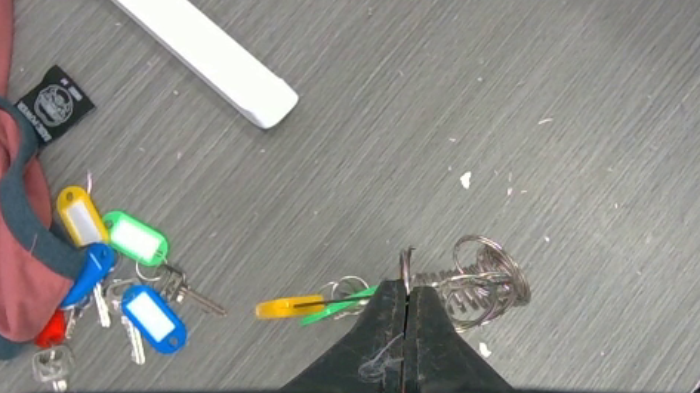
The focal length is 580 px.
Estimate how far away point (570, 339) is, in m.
0.356
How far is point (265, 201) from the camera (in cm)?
36.7
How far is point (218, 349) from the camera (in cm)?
35.5
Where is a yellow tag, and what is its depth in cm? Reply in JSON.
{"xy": [79, 214], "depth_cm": 36.0}
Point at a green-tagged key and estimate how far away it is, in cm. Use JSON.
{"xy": [135, 240], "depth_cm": 35.9}
